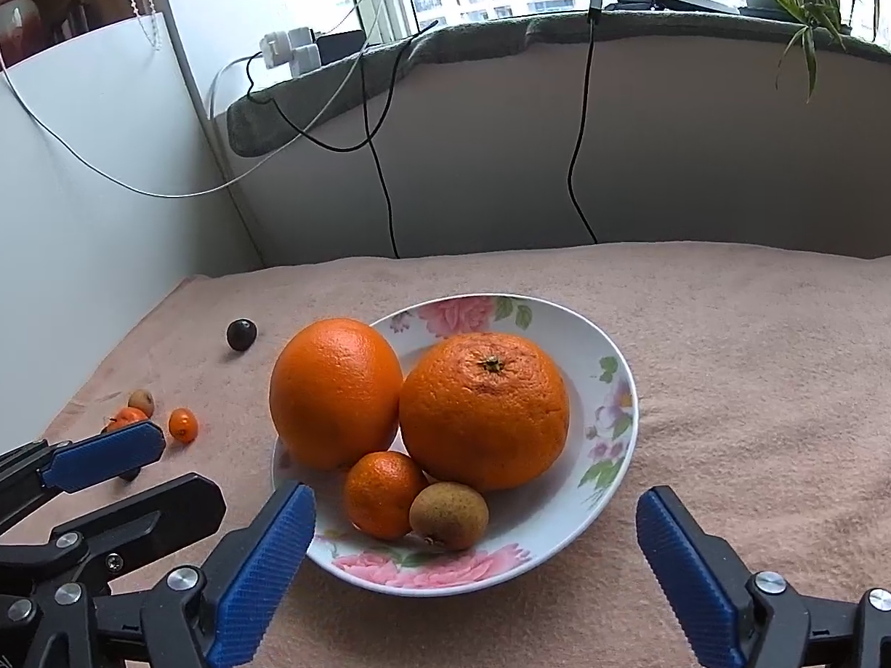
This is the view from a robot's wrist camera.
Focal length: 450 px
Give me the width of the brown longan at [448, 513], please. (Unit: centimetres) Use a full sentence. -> Width-wise, the brown longan at [448, 513] comes in at 2.9 centimetres.
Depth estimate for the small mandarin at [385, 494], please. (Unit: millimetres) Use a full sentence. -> The small mandarin at [385, 494] has a depth from the camera of 170 millimetres.
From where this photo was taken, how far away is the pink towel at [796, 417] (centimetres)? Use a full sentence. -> The range from the camera to the pink towel at [796, 417] is 18.8 centimetres.
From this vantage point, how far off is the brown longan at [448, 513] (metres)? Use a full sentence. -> The brown longan at [448, 513] lies at roughly 0.160 metres from the camera.
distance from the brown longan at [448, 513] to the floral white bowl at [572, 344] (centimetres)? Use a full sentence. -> The floral white bowl at [572, 344] lies at a distance from the brown longan at [448, 513] of about 11.3 centimetres.
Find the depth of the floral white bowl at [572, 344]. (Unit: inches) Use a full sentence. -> The depth of the floral white bowl at [572, 344] is 9.0 inches.
